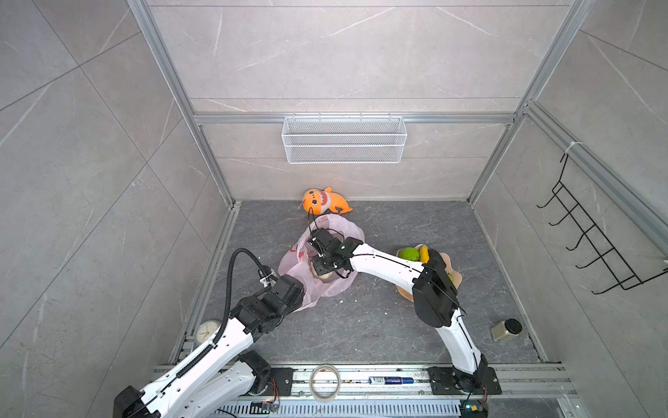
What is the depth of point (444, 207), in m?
1.212
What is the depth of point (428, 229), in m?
1.128
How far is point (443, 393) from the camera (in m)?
0.733
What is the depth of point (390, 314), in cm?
88.5
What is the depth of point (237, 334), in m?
0.494
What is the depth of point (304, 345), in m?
0.819
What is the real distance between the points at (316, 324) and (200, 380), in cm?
45.7
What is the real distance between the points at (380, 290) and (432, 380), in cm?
31.3
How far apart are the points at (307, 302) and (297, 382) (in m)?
0.238
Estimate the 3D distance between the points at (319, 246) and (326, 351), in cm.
35.5
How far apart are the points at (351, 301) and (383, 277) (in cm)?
34.0
